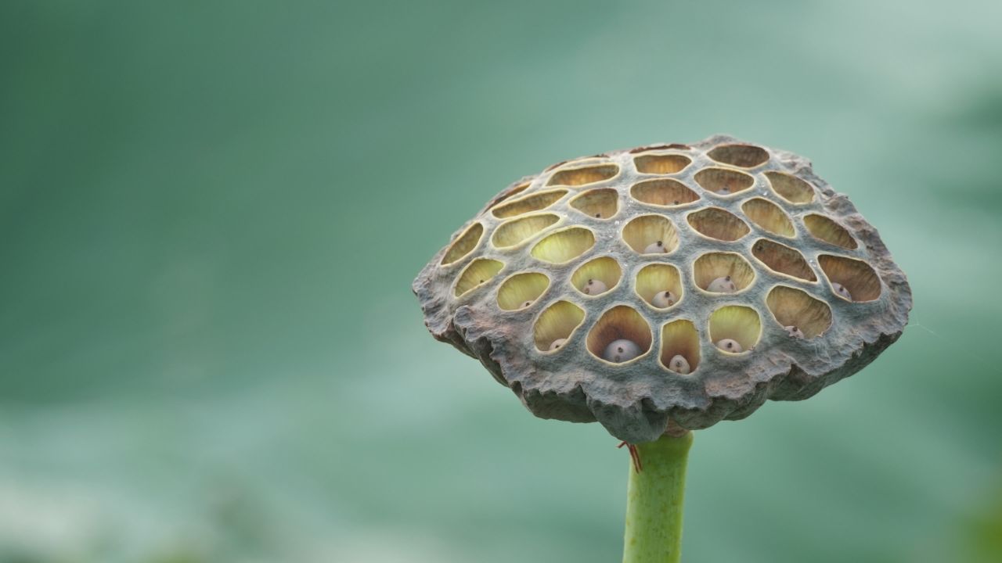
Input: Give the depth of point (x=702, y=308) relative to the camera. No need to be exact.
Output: Around 35 centimetres.
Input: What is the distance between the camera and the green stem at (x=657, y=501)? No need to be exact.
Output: I'd say 38 centimetres.
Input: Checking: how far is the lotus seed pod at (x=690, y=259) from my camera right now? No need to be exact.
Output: 36 centimetres from the camera.
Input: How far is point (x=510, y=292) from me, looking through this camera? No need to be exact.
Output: I'd say 36 centimetres.
